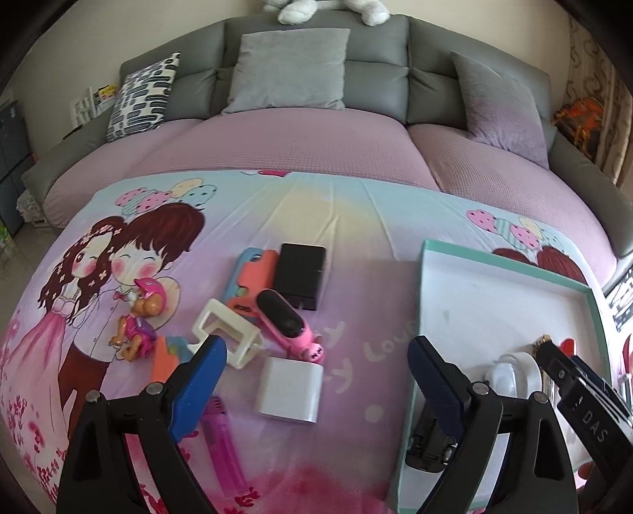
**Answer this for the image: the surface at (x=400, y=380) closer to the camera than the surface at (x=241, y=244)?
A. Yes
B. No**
A.

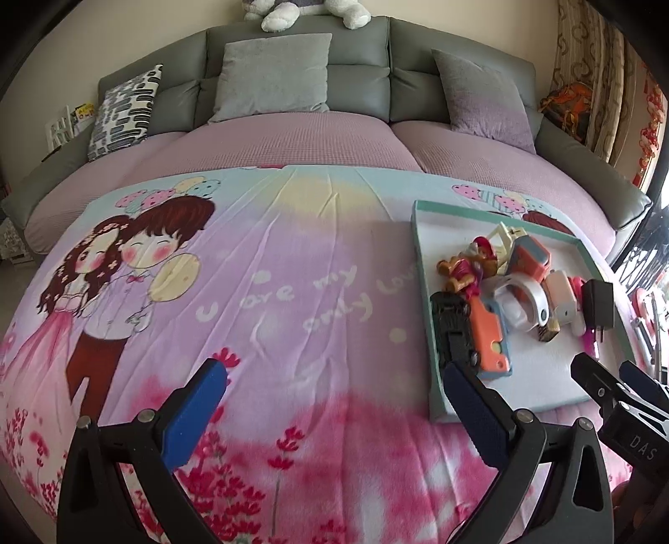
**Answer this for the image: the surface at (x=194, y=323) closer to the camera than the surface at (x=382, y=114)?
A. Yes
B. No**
A.

